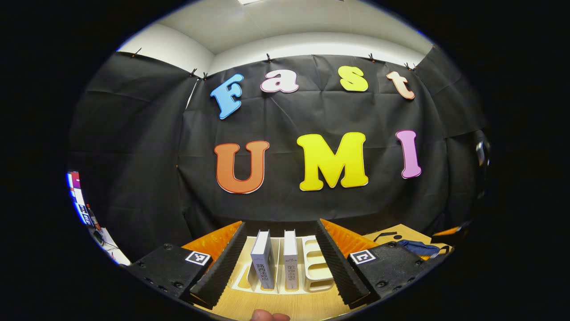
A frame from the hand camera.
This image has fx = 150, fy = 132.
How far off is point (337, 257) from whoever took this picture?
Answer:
Roughly 7.3 cm.
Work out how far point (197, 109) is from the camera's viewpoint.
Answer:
Roughly 67.7 cm.
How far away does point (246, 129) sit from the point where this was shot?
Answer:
Roughly 67.5 cm.
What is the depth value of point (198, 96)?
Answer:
Roughly 68.5 cm.
